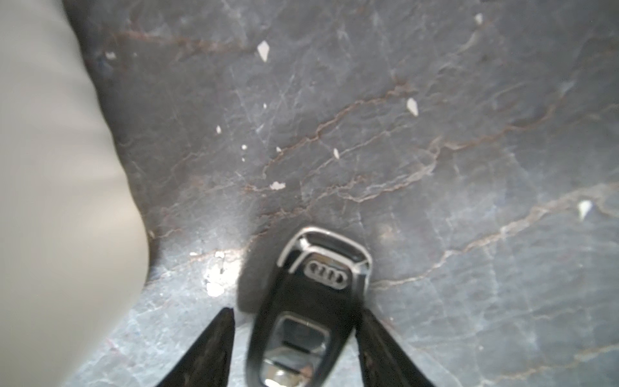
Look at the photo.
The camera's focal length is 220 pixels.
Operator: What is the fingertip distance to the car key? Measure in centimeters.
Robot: 1.2 cm
